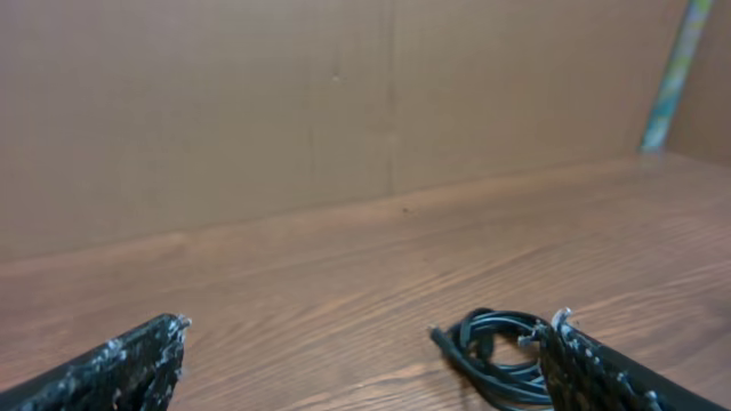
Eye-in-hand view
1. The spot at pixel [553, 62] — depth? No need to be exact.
Roughly 29in from the viewpoint.
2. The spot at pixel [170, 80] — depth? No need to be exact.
Roughly 20in from the viewpoint.
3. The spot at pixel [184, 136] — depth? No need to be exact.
Roughly 22in from the viewpoint.
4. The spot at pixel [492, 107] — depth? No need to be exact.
Roughly 29in from the viewpoint.
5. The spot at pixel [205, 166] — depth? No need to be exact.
Roughly 23in from the viewpoint.
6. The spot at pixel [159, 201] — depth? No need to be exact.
Roughly 23in from the viewpoint.
